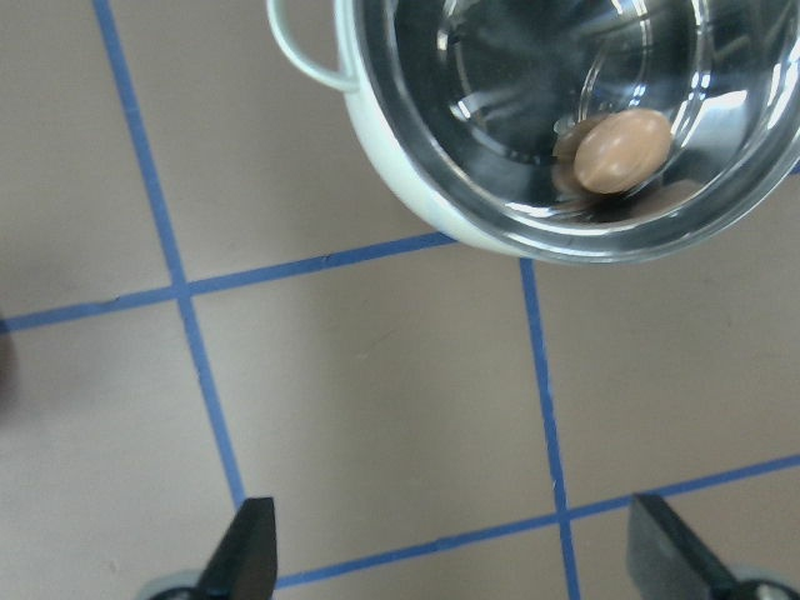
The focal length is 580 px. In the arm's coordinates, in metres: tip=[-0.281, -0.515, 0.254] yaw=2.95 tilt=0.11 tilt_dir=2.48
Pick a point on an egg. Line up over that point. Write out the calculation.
Egg: pixel (629, 144)
Going straight down, the gripper lands at: (385, 328)
Error right in the image ~ 0.134 m
Error up in the image ~ 0.119 m
Image right, in the arm's axes = (cos(yaw), sin(yaw)) = (cos(2.95), sin(2.95)) = (-0.982, 0.190)
Image up, in the arm's axes = (-sin(yaw), cos(yaw)) = (-0.190, -0.982)
Move = error right * image right + error up * image up = 0.134 * (-0.982, 0.190) + 0.119 * (-0.190, -0.982) = (-0.154, -0.091) m
Target = tip + move = (-0.281, -0.515) + (-0.154, -0.091) = (-0.435, -0.606) m
Length of the move = sqrt((-0.154)**2 + (-0.091)**2) = 0.179 m
Lined up already (within 0.02 m)? 0.179 >= 0.02, so no
